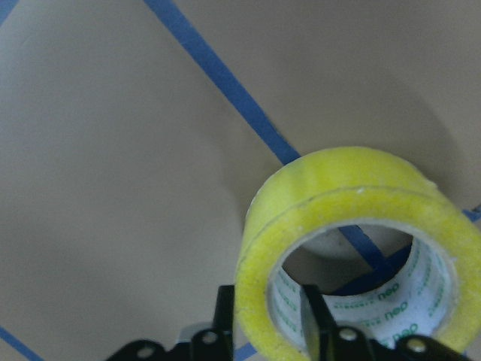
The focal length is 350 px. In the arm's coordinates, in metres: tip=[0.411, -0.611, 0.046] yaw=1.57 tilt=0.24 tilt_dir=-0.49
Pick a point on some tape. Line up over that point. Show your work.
Tape: pixel (329, 189)
Going straight down, the gripper lands at: (268, 308)
Error right in the picture ≈ 0.023 m
Error up in the picture ≈ 0.061 m
Picture right, in the arm's axes = (cos(yaw), sin(yaw)) = (cos(1.57), sin(1.57)) = (0.001, 1.000)
Picture up, in the arm's axes = (-sin(yaw), cos(yaw)) = (-1.000, 0.001)
Move = error right * picture right + error up * picture up = 0.023 * (0.001, 1.000) + 0.061 * (-1.000, 0.001) = (-0.061, 0.023) m
Target = tip + move = (0.411, -0.611) + (-0.061, 0.023) = (0.350, -0.588) m
Length of the move = sqrt((-0.061)^2 + 0.023^2) = 0.065 m
Lined up before the move (within 0.02 m)? 0.065 >= 0.02, so no
